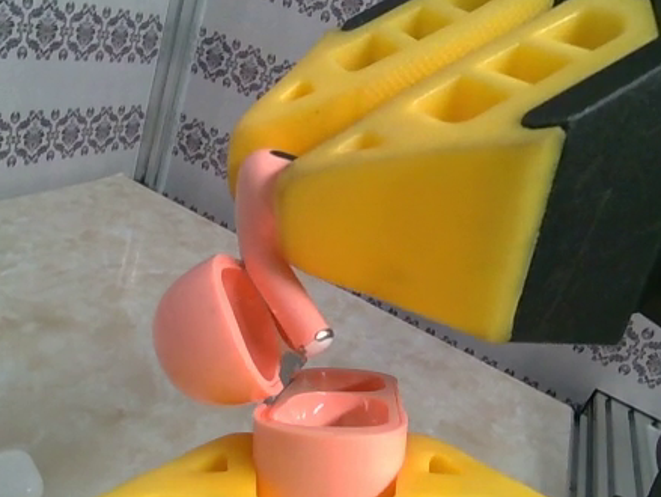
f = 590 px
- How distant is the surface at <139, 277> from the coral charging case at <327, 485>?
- Around 620 millimetres, point to point.
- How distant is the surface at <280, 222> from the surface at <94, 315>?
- Around 535 millimetres, point to point.
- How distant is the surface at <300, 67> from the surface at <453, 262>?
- Around 48 millimetres, point to point.
